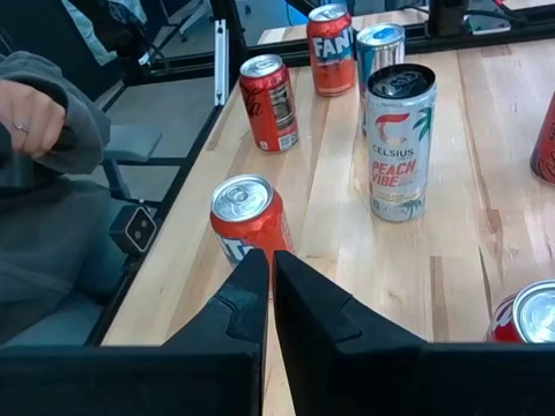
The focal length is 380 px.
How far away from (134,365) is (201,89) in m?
0.78

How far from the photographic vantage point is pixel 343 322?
0.215ft

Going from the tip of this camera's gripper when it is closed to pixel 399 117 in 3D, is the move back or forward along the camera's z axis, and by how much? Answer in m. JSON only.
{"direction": "forward", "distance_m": 0.212}

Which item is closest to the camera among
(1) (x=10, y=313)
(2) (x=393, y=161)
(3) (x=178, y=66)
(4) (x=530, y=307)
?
(4) (x=530, y=307)

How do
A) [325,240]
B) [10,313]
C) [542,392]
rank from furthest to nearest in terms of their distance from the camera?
[10,313]
[325,240]
[542,392]

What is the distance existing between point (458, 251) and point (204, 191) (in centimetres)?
31.8

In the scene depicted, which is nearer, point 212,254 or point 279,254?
point 279,254

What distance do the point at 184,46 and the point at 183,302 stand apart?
323.7cm

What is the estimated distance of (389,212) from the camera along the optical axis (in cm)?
41.1

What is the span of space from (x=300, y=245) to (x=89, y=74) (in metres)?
2.81

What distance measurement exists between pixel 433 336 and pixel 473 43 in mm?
513

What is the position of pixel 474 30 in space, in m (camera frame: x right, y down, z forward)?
(0.316, -0.286, 0.631)

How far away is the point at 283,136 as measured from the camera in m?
0.52

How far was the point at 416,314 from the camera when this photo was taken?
346 millimetres

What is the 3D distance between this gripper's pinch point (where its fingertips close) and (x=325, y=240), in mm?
317

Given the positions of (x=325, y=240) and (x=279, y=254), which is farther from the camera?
(x=325, y=240)

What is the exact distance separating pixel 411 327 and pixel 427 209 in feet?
0.46

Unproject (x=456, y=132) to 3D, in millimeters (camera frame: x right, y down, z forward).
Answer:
(226, -97, 500)

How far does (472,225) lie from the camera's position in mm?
399

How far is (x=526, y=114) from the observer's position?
495mm

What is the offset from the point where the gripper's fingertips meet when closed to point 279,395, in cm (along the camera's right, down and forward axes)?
(0.1, 14.1, 20.9)

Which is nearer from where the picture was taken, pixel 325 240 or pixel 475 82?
pixel 325 240

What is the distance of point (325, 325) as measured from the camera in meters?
0.07

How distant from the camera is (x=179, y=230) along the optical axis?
47.7cm

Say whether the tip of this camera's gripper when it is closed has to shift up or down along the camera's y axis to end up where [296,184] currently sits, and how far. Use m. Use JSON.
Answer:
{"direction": "up", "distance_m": 0.049}

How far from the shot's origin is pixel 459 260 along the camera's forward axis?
1.232 feet

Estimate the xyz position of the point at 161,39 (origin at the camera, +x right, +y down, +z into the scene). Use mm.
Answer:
(-1102, -1593, 3443)
